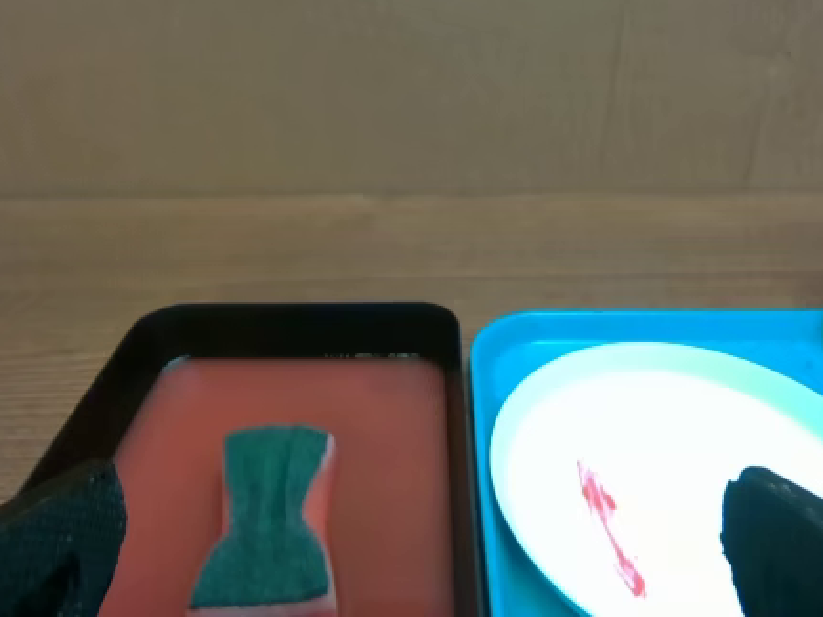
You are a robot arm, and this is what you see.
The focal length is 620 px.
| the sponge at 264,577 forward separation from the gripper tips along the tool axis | 8.6 centimeters |
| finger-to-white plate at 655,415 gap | 27.3 centimeters |
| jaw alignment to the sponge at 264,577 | 6.0 centimeters left and 13.1 centimeters down |
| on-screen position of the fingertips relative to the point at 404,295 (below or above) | below |
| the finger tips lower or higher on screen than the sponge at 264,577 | higher |
